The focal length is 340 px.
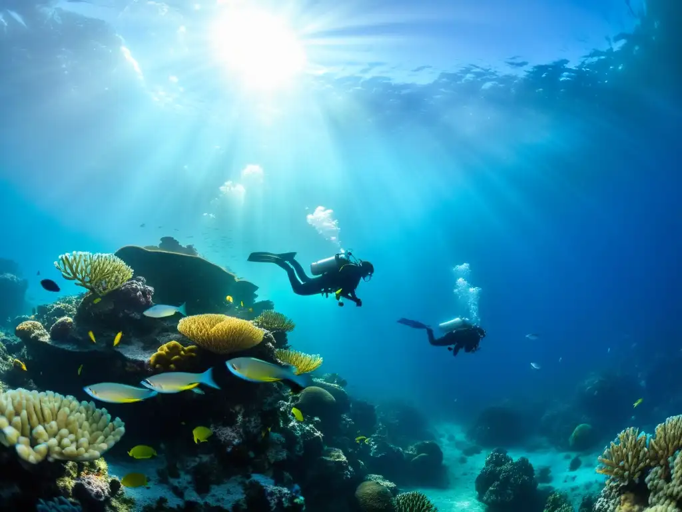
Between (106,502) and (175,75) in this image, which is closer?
(106,502)

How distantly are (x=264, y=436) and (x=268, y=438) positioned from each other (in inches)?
7.0

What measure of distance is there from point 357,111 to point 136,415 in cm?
2655

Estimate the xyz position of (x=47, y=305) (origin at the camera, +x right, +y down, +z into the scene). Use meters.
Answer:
(-12.24, 2.04, 14.06)

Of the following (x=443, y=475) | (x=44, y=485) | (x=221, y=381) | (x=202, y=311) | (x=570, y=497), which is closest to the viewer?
(x=44, y=485)

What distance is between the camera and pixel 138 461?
480 cm

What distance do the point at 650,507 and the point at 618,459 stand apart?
797 mm

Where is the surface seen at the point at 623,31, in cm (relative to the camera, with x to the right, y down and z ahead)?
(1790, -1419, 2134)

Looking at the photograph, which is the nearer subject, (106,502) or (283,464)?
(106,502)

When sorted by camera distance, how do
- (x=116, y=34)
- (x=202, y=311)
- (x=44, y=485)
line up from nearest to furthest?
(x=44, y=485), (x=202, y=311), (x=116, y=34)

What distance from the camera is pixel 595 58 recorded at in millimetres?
22906

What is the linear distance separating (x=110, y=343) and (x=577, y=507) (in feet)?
53.1

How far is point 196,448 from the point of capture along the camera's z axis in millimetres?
4770

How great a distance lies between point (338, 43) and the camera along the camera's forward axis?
20.6m

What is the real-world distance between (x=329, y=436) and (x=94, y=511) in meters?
7.81

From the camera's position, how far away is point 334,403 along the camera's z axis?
10.7m

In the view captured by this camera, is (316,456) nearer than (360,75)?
Yes

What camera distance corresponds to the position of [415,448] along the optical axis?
16.6m

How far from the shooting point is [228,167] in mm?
36594

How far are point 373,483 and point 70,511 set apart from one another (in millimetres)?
6641

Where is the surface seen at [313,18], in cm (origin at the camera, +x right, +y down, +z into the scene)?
(-153, -1317, 1870)

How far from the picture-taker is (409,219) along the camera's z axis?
53844 millimetres

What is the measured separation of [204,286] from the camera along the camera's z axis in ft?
31.7
